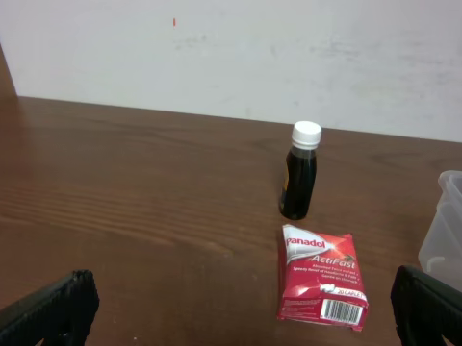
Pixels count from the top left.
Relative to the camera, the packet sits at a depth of 10 in.
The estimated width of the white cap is 1 in.
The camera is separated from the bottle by 13 in.
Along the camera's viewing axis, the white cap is 13 in out.
